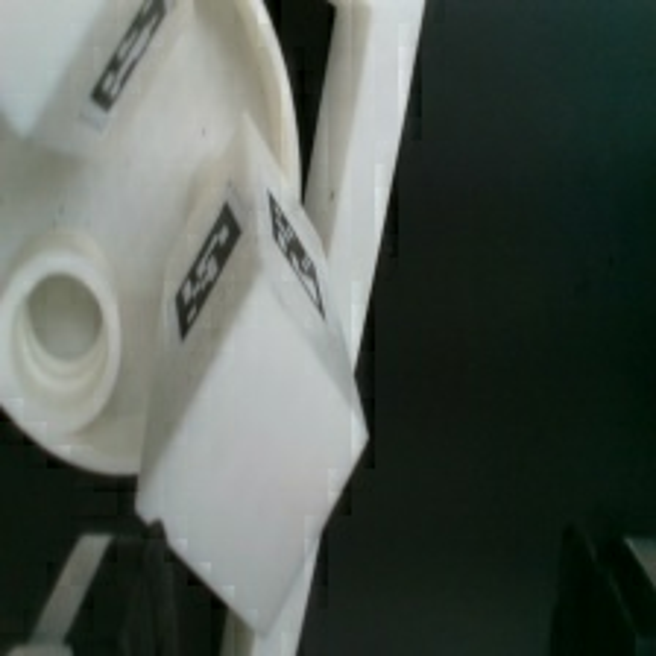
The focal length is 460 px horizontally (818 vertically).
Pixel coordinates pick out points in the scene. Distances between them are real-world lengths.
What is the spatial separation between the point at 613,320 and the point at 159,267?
0.269m

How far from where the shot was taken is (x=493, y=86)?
220 mm

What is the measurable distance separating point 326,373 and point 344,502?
0.137 m

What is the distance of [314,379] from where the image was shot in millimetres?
96

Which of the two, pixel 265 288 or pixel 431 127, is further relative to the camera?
pixel 431 127

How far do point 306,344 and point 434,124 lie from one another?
0.452 ft

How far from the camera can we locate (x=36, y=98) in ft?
0.234

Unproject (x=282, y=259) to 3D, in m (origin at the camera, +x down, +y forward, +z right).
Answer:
(-0.008, 0.105, -0.011)

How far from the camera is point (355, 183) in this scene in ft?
0.539

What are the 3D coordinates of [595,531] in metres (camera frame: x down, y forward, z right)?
(0.082, 0.326, 0.185)

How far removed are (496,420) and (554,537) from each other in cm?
8.5

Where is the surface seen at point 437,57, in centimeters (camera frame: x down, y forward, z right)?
(-6.6, 20.4, 4.6)

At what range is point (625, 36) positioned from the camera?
251mm

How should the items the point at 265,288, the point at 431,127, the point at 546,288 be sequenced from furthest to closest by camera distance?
the point at 546,288, the point at 431,127, the point at 265,288

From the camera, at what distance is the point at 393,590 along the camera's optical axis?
253 millimetres

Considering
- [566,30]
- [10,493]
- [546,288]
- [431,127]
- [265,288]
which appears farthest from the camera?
[546,288]

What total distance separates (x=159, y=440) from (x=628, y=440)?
33.5 centimetres

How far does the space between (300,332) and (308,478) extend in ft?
0.064

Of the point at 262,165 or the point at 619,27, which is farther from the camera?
the point at 619,27

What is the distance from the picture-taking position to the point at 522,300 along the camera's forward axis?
0.833ft

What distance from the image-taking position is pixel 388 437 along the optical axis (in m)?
0.231

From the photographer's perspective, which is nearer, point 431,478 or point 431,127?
point 431,127

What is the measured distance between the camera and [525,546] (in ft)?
0.966
